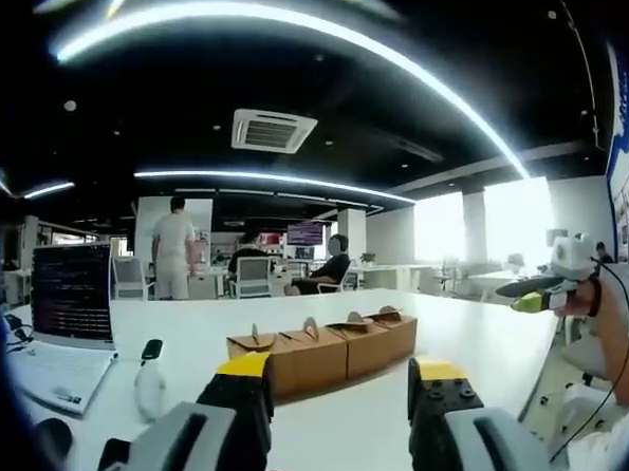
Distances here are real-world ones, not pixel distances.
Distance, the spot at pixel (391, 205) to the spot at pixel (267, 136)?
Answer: 4.37m.
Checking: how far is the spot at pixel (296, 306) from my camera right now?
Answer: 0.96m.
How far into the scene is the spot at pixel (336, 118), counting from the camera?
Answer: 2.58m.
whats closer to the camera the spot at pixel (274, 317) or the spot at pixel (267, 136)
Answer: The spot at pixel (274, 317).
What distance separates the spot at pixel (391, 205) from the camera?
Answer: 5.96m.
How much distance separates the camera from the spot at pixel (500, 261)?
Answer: 3.25m.
